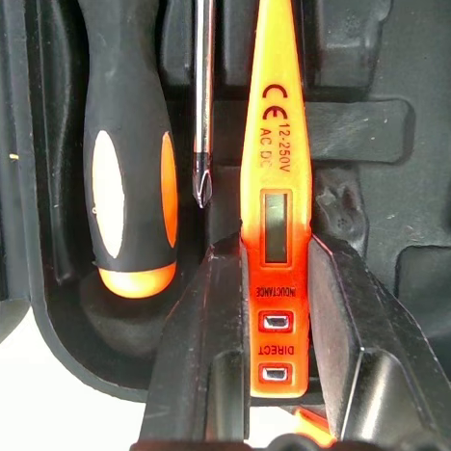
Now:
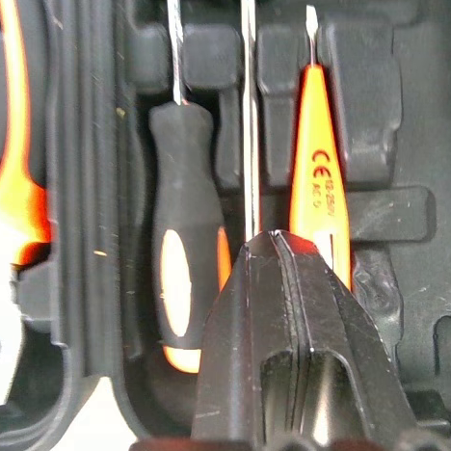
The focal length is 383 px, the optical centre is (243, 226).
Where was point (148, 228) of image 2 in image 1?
[77, 129]
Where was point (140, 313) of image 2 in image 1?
[68, 230]
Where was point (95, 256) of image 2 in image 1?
[8, 160]
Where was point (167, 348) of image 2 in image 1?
[101, 270]
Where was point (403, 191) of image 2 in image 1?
[380, 104]
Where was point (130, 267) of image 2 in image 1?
[54, 175]
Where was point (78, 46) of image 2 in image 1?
out of view
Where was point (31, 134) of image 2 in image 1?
out of view
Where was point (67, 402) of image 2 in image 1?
out of view
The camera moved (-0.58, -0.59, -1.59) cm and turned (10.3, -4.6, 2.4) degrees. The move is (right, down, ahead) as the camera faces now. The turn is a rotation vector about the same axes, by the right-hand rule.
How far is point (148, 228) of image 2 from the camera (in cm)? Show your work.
In image 1: (77, 129)
Lens distortion: small
Without the rotation = (77, 129) rotated by (-10.3, 4.6, -2.4) degrees = (114, 208)
Parallax in x = 114 − 148 = -34 px
Pixels from centre = 114 − 243 = -129 px
Depth = (focal length × move right − pixels from centre × move ahead) / parallax = (383 × (-0.58) − (-129) × (-1.59)) / (-34) = (-222.14 − 205.11) / (-34) = -427.25 / (-34) = 12.6 cm
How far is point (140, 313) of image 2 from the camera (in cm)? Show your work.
In image 1: (68, 230)
Lens distortion: small
Without the rotation = (68, 230) rotated by (-10.3, 4.6, -2.4) degrees = (103, 305)
Parallax in x = 103 − 140 = -37 px
Pixels from centre = 103 − 243 = -140 px
Depth = (focal length × move right − pixels from centre × move ahead) / parallax = (383 × (-0.58) − (-140) × (-1.59)) / (-37) = (-222.14 − 222.6) / (-37) = -444.74 / (-37) = 12.0 cm
